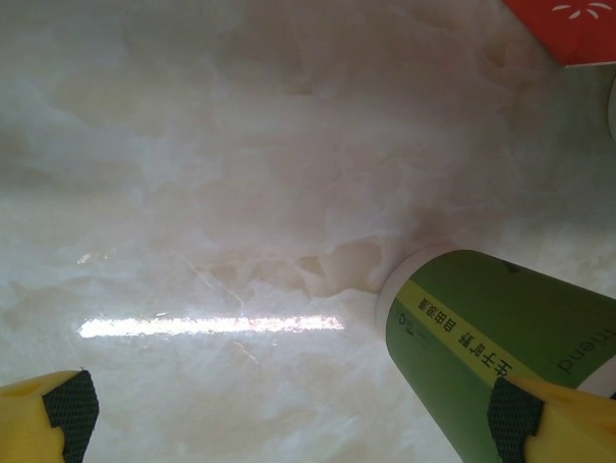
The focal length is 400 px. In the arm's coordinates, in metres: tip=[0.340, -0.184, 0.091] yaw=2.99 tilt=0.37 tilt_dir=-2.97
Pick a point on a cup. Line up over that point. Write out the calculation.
Cup: at (490, 326)
Spot straight below the gripper: (227, 272)
Offset right in the picture ≈ 0.074 m
Offset up in the picture ≈ -0.004 m
Picture right, in the arm's axes = (cos(yaw), sin(yaw)) = (cos(2.99), sin(2.99)) = (-0.989, 0.151)
Picture up, in the arm's axes = (-sin(yaw), cos(yaw)) = (-0.151, -0.989)
Move = offset right × picture right + offset up × picture up = 0.074 × (-0.989, 0.151) + (-0.004) × (-0.151, -0.989) = (-0.073, 0.015) m
New position = tip + move = (0.340, -0.184) + (-0.073, 0.015) = (0.267, -0.169) m
Distance to move = √((-0.073)² + 0.015²) = 0.075 m
Lined up before moving (within 0.02 m)? 0.075 ≥ 0.02, so no
